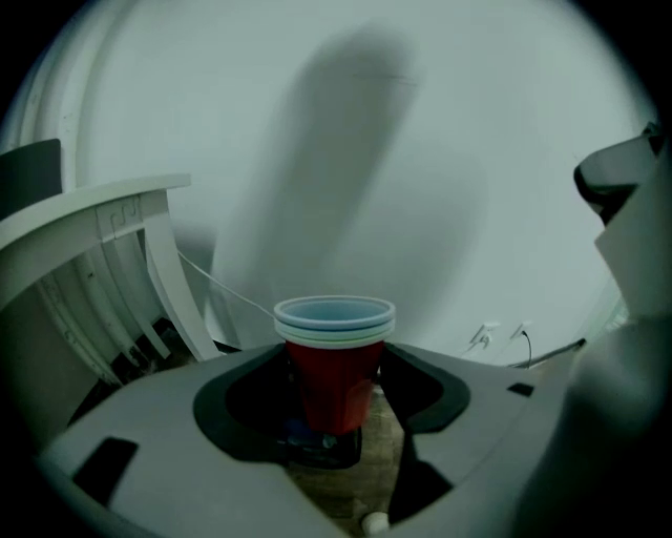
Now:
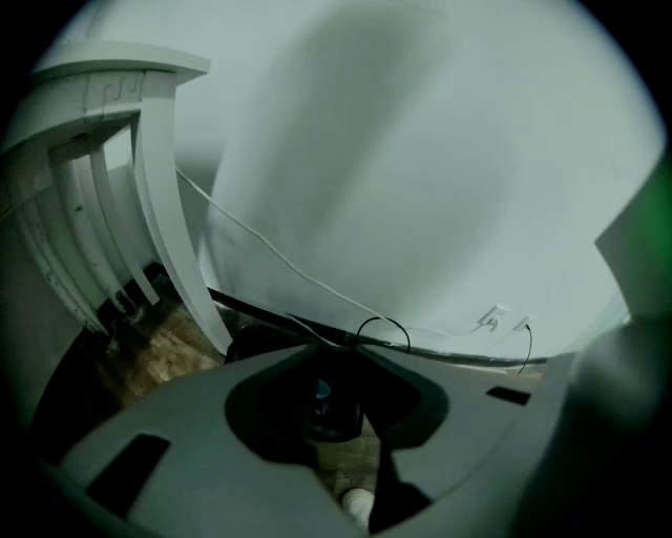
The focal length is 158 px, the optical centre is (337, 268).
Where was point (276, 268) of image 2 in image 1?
[274, 324]
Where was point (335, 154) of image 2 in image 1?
[306, 235]
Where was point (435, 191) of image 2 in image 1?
[394, 249]
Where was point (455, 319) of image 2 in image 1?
[445, 344]
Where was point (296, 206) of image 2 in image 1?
[283, 276]
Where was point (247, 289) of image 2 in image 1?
[251, 342]
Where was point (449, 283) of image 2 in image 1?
[429, 316]
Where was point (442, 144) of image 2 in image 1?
[393, 210]
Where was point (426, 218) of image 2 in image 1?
[392, 271]
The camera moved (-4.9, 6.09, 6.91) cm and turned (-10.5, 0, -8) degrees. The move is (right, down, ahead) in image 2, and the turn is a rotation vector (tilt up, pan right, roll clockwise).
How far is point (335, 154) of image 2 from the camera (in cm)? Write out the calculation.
Match in image 1: (306, 235)
Lens distortion: too large to triangulate
Depth by eye ≈ 24.5 cm
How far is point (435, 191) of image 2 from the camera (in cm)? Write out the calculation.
Match in image 1: (394, 249)
Lens distortion: too large to triangulate
Depth by eye ≈ 25.3 cm
